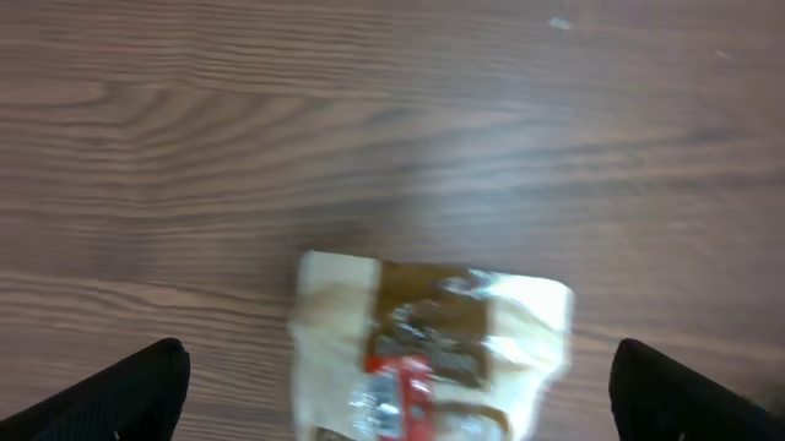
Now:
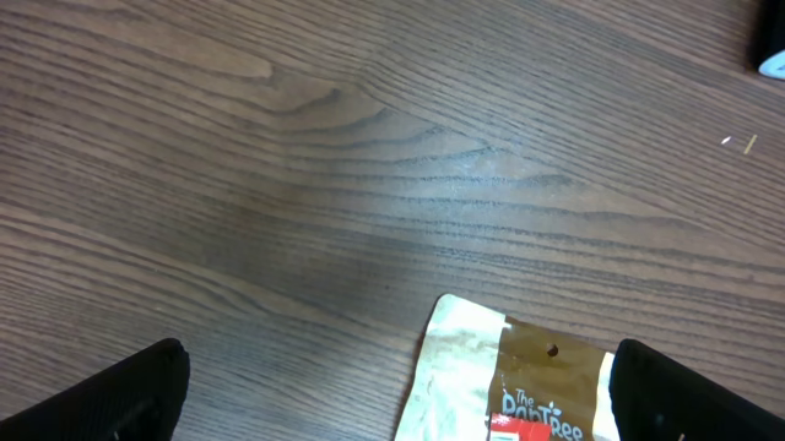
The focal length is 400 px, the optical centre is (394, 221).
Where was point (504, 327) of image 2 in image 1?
[375, 272]
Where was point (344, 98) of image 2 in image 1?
[173, 95]
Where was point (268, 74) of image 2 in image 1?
[103, 93]
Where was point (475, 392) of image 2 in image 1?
[346, 341]
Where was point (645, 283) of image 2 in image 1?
[517, 193]
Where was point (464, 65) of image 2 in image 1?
[269, 31]
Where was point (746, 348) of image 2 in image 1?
[656, 236]
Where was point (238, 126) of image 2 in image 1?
[91, 146]
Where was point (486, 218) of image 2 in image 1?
[330, 169]
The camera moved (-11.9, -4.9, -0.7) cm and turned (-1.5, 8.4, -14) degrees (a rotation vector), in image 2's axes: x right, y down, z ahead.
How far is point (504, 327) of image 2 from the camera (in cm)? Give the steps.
Same point in image 1: (375, 272)
Lens distortion: small
With the camera's turn undone = (375, 272) rotated by (1.5, -8.4, 14) degrees = (305, 249)
Parallax in x = 305 - 504 = -199 px
Pixels from centre = 305 - 394 = -89 px
Depth = (focal length × move right - pixels from centre × move ahead) / parallax = (400 × (-11.9) - (-89) × (-0.7)) / (-199) = (-4760 - 62.3) / (-199) = -4822.3 / (-199) = 24.2 cm
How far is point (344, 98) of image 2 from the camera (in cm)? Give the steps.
Same point in image 1: (173, 95)
Lens distortion: small
With the camera's turn undone = (173, 95) rotated by (1.5, -8.4, 14) degrees = (131, 8)
Parallax in x = 131 - 344 = -213 px
Pixels from centre = 131 - 394 = -263 px
Depth = (focal length × move right - pixels from centre × move ahead) / parallax = (400 × (-11.9) - (-263) × (-0.7)) / (-213) = (-4760 - 184.1) / (-213) = -4944.1 / (-213) = 23.2 cm
